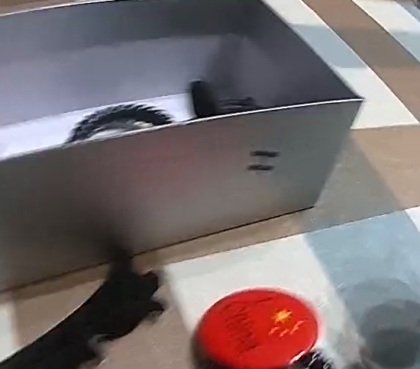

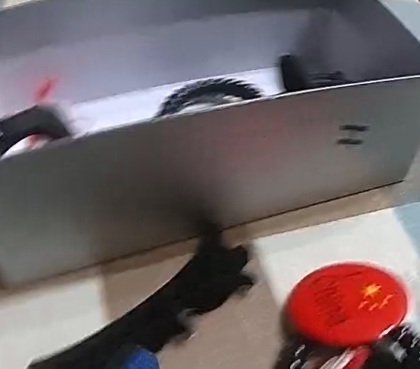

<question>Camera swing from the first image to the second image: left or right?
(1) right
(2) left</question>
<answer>(2)</answer>
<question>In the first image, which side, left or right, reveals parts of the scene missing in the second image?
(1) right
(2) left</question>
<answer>(1)</answer>
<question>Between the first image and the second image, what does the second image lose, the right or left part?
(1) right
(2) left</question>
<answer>(1)</answer>
